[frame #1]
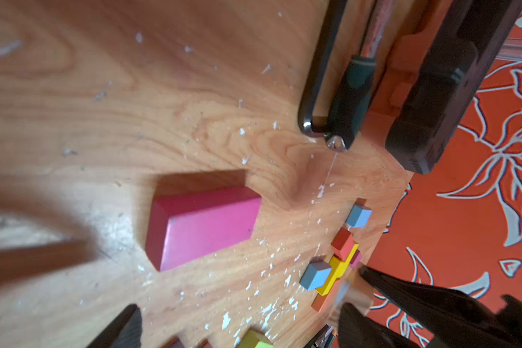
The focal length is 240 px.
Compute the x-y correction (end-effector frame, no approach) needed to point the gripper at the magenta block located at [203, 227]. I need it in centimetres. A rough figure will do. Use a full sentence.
The sideways and vertical offset from the gripper's axis to the magenta block located at [203, 227] is 2 centimeters to the left and 2 centimeters up.
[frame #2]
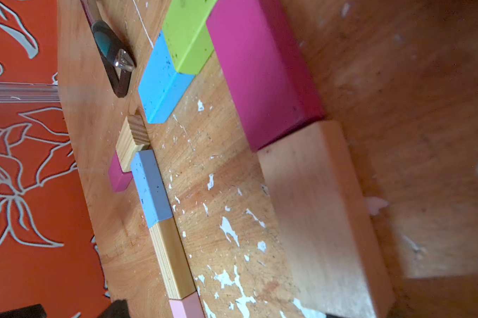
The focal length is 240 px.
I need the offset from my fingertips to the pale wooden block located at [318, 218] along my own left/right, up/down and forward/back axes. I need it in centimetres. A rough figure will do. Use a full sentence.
To bring the fingertips to the pale wooden block located at [318, 218], the gripper must move 3 centimeters to the right, 4 centimeters up and 0 centimeters forward.
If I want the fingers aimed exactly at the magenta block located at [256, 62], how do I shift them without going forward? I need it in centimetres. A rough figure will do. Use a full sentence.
Depth aside, aligning with the magenta block located at [256, 62] needs a move of 1 centimeter to the right and 8 centimeters up.
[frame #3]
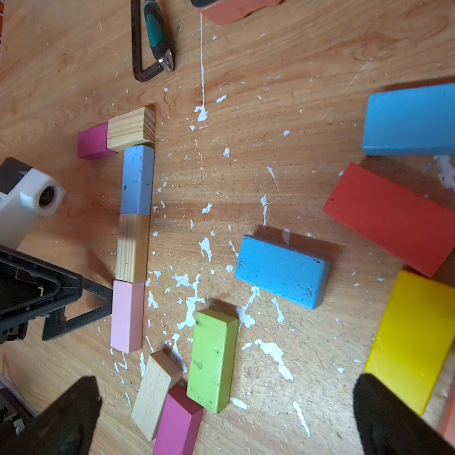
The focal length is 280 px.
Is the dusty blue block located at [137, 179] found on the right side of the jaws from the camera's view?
No.
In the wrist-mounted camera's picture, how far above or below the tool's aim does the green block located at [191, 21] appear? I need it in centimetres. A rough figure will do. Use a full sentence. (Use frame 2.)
In the wrist view, the vertical jog that puts the tool tip in line with the green block located at [191, 21] is 10 centimeters up.
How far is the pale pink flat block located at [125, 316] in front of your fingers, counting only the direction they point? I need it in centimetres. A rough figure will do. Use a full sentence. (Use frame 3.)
The fingertips would draw level with the pale pink flat block located at [125, 316] after a forward move of 14 centimeters.
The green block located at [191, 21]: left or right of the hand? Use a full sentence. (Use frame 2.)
With respect to the fingers, the green block located at [191, 21] is located on the left.
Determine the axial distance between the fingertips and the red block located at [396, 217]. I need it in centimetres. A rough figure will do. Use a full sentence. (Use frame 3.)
The fingertips would draw level with the red block located at [396, 217] after a forward move of 7 centimeters.
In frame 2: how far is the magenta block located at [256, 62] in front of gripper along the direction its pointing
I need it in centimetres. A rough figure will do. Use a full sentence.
Along where the gripper points, the separation between its tips and the magenta block located at [256, 62] is 3 centimeters.
